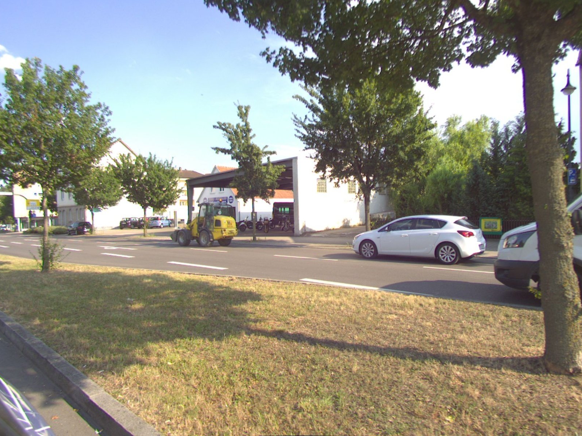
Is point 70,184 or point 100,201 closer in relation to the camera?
point 70,184

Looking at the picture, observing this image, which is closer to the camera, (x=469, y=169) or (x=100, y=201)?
(x=469, y=169)

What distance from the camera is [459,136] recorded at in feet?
87.5

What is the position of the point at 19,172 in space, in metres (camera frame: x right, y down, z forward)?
(-6.16, -1.01, 8.43)

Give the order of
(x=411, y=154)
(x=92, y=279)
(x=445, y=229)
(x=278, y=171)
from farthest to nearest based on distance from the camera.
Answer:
(x=278, y=171) → (x=411, y=154) → (x=445, y=229) → (x=92, y=279)

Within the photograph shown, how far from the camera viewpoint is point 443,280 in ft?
26.1

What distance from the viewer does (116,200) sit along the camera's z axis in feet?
130

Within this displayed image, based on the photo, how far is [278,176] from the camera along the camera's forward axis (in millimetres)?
21381

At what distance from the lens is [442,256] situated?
10607 millimetres

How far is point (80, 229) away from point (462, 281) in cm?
4294

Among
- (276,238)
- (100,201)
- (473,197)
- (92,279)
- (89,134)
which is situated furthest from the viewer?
(100,201)

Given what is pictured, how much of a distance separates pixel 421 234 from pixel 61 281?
31.6ft

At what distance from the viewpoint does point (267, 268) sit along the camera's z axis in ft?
35.4

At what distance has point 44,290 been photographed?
7.20m

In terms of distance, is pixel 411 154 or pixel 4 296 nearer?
pixel 4 296

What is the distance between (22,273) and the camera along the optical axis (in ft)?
31.6

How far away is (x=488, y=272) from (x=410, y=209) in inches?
557

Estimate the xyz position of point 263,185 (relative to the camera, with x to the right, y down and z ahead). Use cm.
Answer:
(-161, -182, 2131)

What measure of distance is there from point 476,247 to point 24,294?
1058 centimetres

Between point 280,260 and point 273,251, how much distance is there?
4127mm

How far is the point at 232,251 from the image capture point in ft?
55.7

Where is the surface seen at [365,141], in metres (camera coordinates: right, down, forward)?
(3.29, -3.29, 15.88)

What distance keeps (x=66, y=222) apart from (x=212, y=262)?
50.2 m
